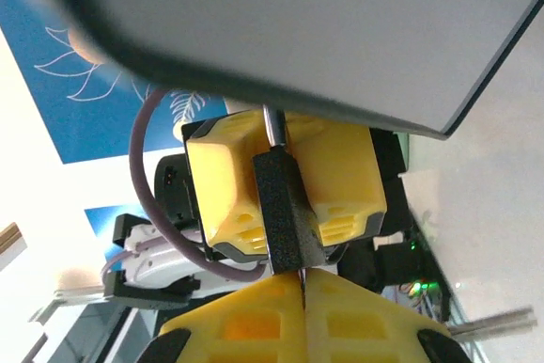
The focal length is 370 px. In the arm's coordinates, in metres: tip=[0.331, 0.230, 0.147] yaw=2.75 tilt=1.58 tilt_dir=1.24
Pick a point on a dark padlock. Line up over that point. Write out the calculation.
Dark padlock: pixel (287, 211)
Spot straight below the gripper: right of the image
Error right in the image ≈ -0.022 m
Error up in the image ≈ -0.002 m
Image right, in the arm's axes = (cos(yaw), sin(yaw)) = (cos(2.75), sin(2.75)) = (-0.924, 0.382)
Image up, in the arm's axes = (-sin(yaw), cos(yaw)) = (-0.382, -0.924)
Move = error right × image right + error up × image up = -0.022 × (-0.924, 0.382) + (-0.002) × (-0.382, -0.924) = (0.021, -0.007) m
New position = tip + move = (0.331, 0.230) + (0.021, -0.007) = (0.352, 0.223) m
Length of the move = √(0.021² + (-0.007)²) = 0.022 m
Lined up to begin with (within 0.02 m)? 0.022 ≥ 0.02, so no
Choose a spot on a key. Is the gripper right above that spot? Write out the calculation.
Key: pixel (303, 288)
Spot straight below the gripper: right of the image
Error right in the image ≈ -0.011 m
Error up in the image ≈ 0.011 m
Image right, in the arm's axes = (cos(yaw), sin(yaw)) = (cos(2.75), sin(2.75)) = (-0.924, 0.382)
Image up, in the arm's axes = (-sin(yaw), cos(yaw)) = (-0.382, -0.924)
Move = error right × image right + error up × image up = -0.011 × (-0.924, 0.382) + 0.011 × (-0.382, -0.924) = (0.006, -0.014) m
New position = tip + move = (0.331, 0.230) + (0.006, -0.014) = (0.337, 0.216) m
Length of the move = √(0.006² + (-0.014)²) = 0.015 m
Lined up (within 0.02 m)? 0.015 < 0.02, so yes
